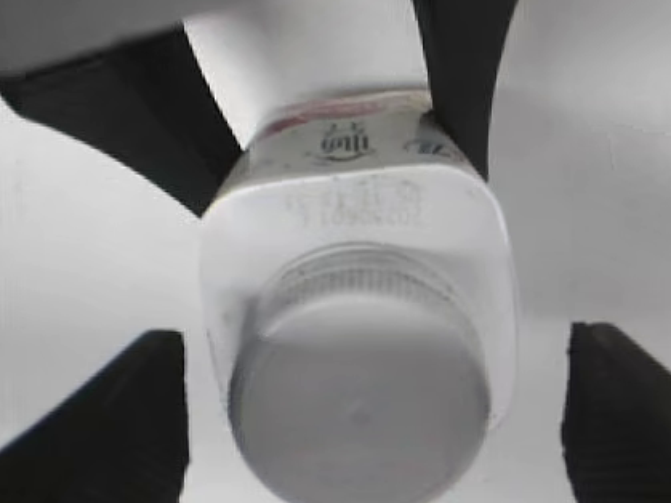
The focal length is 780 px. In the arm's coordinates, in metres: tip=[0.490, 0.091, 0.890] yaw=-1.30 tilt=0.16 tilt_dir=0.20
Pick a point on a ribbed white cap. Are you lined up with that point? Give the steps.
Ribbed white cap: at (356, 420)
Where the gripper would land: (380, 387)
Gap right in the picture ≈ -0.003 m
Gap up in the picture ≈ -0.001 m
Picture right, in the arm's axes = (cos(yaw), sin(yaw)) = (cos(-1.30), sin(-1.30)) = (0.267, -0.964)
Picture up, in the arm's axes = (-sin(yaw), cos(yaw)) = (0.964, 0.267)
Move = gap right × picture right + gap up × picture up = -0.003 × (0.267, -0.964) + (-0.001) × (0.964, 0.267) = (-0.002, 0.003) m
Goal = tip + move = (0.490, 0.091) + (-0.002, 0.003) = (0.488, 0.094) m
Distance to move = √((-0.002)² + 0.003²) = 0.004 m
Lined up (within 0.02 m)? 0.004 < 0.02, so yes
